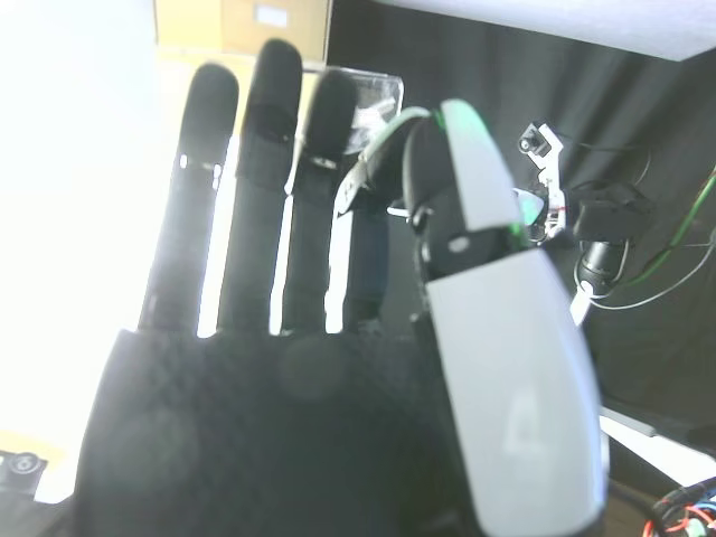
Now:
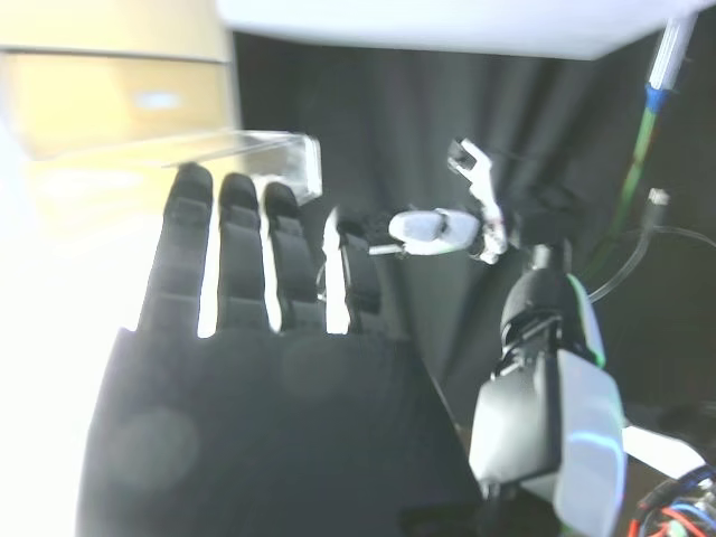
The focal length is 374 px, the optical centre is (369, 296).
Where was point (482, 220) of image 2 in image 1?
[548, 208]
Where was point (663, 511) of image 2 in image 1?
[687, 508]
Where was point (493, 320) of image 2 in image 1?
hidden
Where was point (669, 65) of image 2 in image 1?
out of view
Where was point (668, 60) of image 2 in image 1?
out of view
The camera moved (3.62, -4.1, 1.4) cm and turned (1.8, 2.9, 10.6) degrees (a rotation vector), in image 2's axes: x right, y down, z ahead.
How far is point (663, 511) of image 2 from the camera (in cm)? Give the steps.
Same point in image 1: (687, 508)
Lens distortion: too large to triangulate
Estimated depth ~ 31.4 cm
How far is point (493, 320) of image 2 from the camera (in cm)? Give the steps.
Same point in image 1: hidden, so can't triangulate
Estimated depth ~ 103.7 cm
